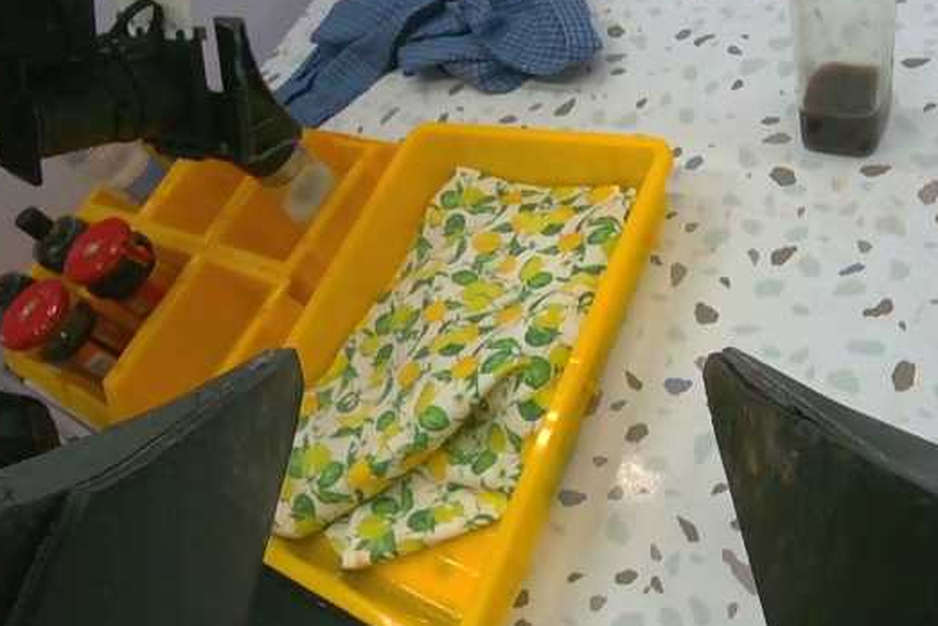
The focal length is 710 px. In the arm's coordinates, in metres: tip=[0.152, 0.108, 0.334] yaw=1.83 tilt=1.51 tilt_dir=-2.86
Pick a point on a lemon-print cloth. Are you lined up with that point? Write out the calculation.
Lemon-print cloth: at (423, 416)
Spot straight below the gripper: (736, 620)
Error right in the image ≈ -0.172 m
Error up in the image ≈ 0.127 m
Image right, in the arm's axes = (cos(yaw), sin(yaw)) = (cos(1.83), sin(1.83)) = (-0.256, 0.967)
Image up, in the arm's axes = (-sin(yaw), cos(yaw)) = (-0.967, -0.256)
Move = error right × image right + error up × image up = -0.172 × (-0.256, 0.967) + 0.127 × (-0.967, -0.256) = (-0.079, -0.199) m
Goal = tip + move = (0.152, 0.108) + (-0.079, -0.199) = (0.073, -0.091) m
Length of the move = √((-0.079)² + (-0.199)²) = 0.214 m
Lined up (within 0.02 m)? 0.214 ≥ 0.02, so no
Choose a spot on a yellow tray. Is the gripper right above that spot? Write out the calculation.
Yellow tray: at (439, 599)
Spot straight below the gripper: (736, 620)
Error right in the image ≈ -0.184 m
Error up in the image ≈ 0.024 m
Image right, in the arm's axes = (cos(yaw), sin(yaw)) = (cos(1.83), sin(1.83)) = (-0.256, 0.967)
Image up, in the arm's axes = (-sin(yaw), cos(yaw)) = (-0.967, -0.256)
Move = error right × image right + error up × image up = -0.184 × (-0.256, 0.967) + 0.024 × (-0.967, -0.256) = (0.024, -0.184) m
Goal = tip + move = (0.152, 0.108) + (0.024, -0.184) = (0.176, -0.076) m
Length of the move = √(0.024² + (-0.184)²) = 0.186 m
Lined up (within 0.02 m)? 0.186 ≥ 0.02, so no
